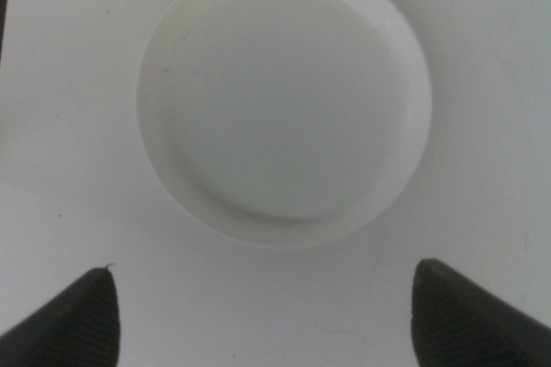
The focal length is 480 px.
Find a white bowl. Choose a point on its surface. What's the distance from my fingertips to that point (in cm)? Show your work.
Where the fingertips would meet: pixel (270, 293), depth ≈ 11.9 cm
White bowl: pixel (284, 109), depth ≈ 31.3 cm
Ahead = object depth − fingertip depth = 31.3 − 11.9 = 19.4 cm
Right of the fingertips ≈ 1.5 cm
Down from the fingertips ≈ -7.3 cm
Distance = √(ahead² + right² + down²) = √(19.4² + 1.5² + (-7.3)²) = 20.8 cm
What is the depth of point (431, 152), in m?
0.314
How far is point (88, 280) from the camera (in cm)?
10.6
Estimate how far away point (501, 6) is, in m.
0.320
